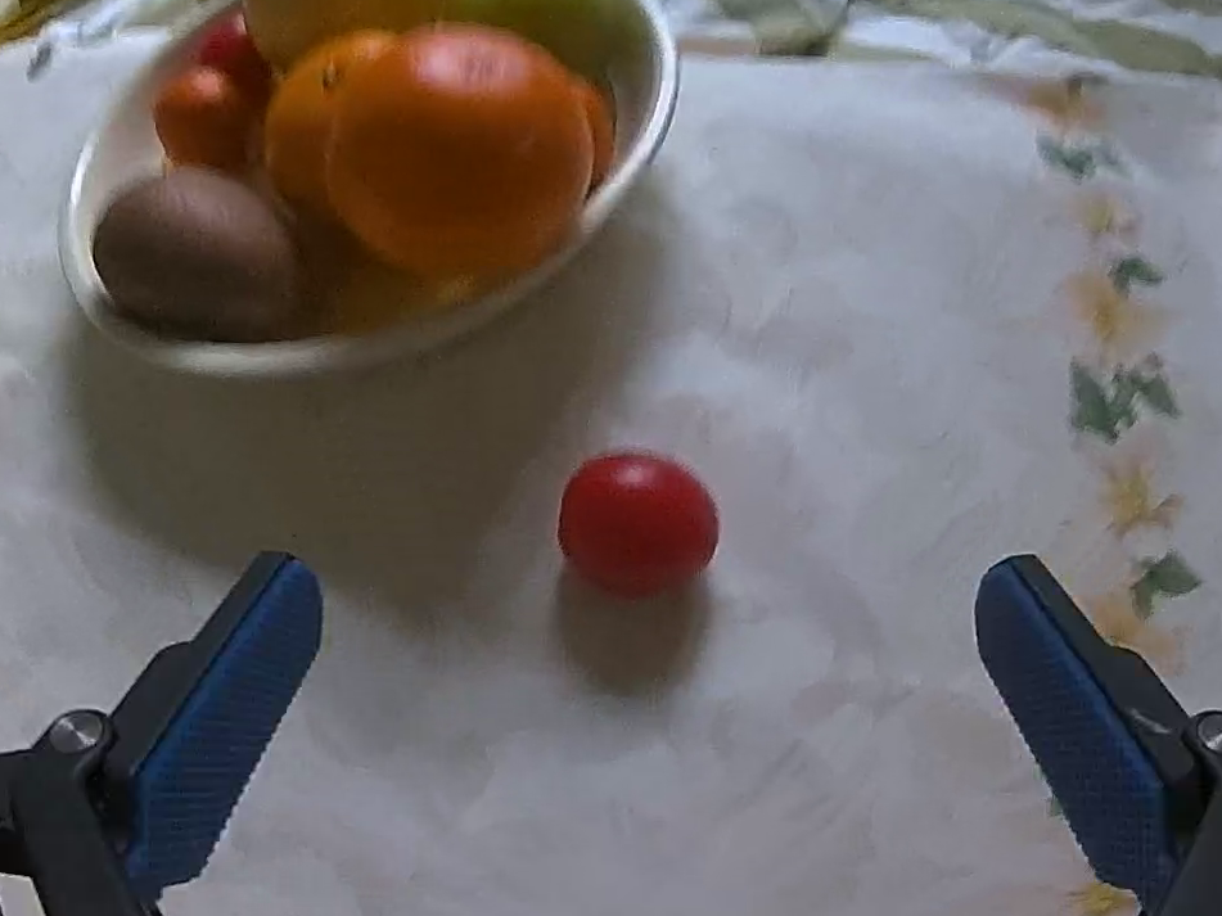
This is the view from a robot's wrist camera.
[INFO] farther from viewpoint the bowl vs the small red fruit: The bowl
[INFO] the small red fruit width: 3.3 centimetres
